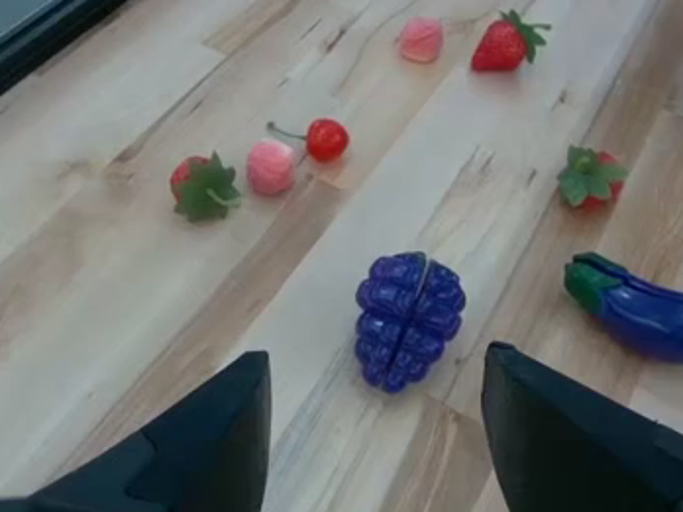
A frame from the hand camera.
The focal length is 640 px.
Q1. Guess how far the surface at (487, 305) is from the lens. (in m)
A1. 0.333 meters.

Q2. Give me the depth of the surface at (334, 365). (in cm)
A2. 30.8 centimeters.

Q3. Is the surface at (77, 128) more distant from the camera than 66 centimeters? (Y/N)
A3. N.

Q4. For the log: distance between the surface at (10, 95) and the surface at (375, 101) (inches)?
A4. 9.1 inches.

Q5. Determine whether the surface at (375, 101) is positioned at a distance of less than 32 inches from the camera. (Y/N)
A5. Y.

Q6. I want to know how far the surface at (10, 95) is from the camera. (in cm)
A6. 39.3 centimeters.

